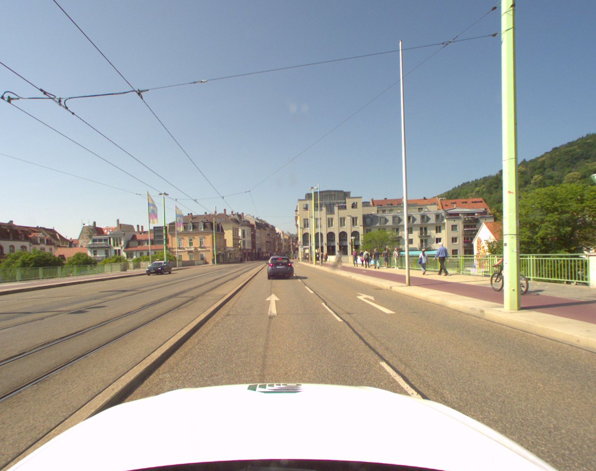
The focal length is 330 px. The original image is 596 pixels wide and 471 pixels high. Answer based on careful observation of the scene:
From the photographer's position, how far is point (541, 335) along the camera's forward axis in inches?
247

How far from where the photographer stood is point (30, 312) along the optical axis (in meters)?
8.81

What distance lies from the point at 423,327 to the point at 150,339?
5.34m

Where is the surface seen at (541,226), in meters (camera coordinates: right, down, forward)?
(30.47, -0.89, 45.00)

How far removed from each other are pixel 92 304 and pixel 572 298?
14.1 metres

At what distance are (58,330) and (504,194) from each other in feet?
33.5

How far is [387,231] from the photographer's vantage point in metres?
72.9

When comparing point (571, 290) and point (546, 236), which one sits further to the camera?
point (546, 236)

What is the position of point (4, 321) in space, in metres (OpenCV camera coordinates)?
(-7.39, 2.13, 7.58)

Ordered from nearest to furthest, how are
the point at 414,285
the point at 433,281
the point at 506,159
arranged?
the point at 506,159, the point at 414,285, the point at 433,281

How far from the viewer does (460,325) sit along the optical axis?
7.22 meters

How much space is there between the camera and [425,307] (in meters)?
9.50

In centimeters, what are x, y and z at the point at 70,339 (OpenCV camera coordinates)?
(-421, 189, 567)

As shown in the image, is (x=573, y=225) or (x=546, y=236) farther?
(x=573, y=225)

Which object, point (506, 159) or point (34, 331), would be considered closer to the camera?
point (34, 331)

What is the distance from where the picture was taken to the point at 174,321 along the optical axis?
23.4ft

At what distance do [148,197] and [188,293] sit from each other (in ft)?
101

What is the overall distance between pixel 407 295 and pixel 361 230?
68.2m

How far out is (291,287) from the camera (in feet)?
52.5

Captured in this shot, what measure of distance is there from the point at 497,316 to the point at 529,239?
3999cm

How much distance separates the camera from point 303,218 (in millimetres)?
79657

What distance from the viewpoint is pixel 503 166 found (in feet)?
26.9

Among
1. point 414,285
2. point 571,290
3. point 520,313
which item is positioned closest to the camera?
point 520,313
